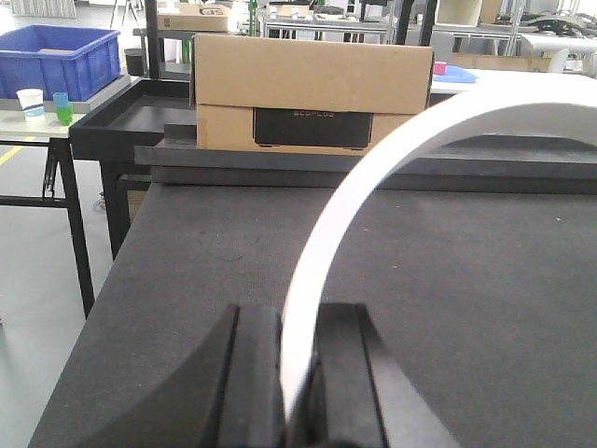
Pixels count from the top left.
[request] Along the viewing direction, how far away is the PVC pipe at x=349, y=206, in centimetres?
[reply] 11cm
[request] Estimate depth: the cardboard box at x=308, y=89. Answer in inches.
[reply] 37in
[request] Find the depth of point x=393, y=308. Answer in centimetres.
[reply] 65cm
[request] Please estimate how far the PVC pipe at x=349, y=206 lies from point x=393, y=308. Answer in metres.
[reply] 0.58m
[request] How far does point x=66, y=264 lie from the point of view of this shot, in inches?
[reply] 79in
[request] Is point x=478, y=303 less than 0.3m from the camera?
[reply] no
